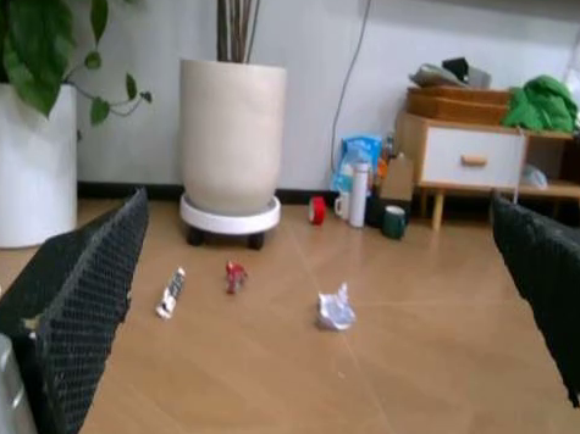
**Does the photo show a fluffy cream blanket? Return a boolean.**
False

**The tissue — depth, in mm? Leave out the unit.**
1068

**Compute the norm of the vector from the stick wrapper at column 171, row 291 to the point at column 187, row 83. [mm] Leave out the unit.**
571

